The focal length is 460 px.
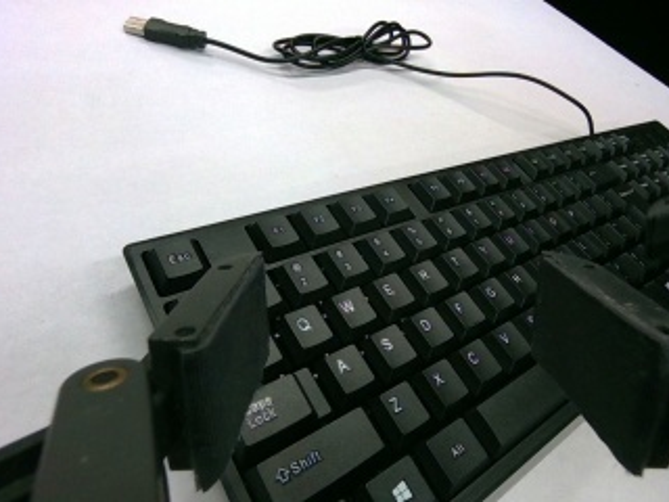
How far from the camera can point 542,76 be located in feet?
1.362

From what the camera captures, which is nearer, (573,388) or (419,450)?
(573,388)

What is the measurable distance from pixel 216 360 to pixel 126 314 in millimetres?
104

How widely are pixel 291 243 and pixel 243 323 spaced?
86mm

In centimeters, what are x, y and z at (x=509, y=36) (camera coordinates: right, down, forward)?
(18.4, -22.5, 46.3)

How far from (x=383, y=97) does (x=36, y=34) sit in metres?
0.202

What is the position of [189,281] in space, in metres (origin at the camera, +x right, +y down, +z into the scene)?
(-0.048, 0.010, 0.155)

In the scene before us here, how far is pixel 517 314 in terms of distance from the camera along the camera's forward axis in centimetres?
18.8

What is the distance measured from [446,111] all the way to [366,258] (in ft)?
0.602

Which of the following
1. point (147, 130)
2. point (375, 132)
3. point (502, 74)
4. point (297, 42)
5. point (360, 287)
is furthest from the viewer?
point (502, 74)

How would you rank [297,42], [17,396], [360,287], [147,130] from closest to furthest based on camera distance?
[17,396] < [360,287] < [147,130] < [297,42]

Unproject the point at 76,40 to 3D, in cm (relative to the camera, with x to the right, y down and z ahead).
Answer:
(-14.3, -11.7, 26.0)

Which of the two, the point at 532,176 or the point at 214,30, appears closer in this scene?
the point at 532,176

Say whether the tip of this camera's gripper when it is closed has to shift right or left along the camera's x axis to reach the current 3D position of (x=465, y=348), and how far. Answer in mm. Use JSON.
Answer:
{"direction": "right", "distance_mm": 30}

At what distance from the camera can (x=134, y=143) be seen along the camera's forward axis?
0.219 m

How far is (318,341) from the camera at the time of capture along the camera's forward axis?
0.488 ft

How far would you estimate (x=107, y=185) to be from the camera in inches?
7.79

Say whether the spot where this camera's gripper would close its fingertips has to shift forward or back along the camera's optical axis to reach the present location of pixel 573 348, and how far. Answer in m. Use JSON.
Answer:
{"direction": "back", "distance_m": 0.031}

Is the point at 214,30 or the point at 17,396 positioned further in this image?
the point at 214,30

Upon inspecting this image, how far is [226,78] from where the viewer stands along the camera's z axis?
27.5cm

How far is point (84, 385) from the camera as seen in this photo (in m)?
0.067

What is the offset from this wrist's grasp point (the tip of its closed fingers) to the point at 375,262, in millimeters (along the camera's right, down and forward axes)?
(-1, -3, 67)

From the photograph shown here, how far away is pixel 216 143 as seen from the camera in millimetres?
233

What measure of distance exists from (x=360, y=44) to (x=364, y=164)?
118 mm

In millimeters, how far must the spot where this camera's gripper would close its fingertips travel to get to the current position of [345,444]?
54

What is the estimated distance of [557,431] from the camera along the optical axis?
0.515ft

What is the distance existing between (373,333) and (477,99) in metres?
0.255
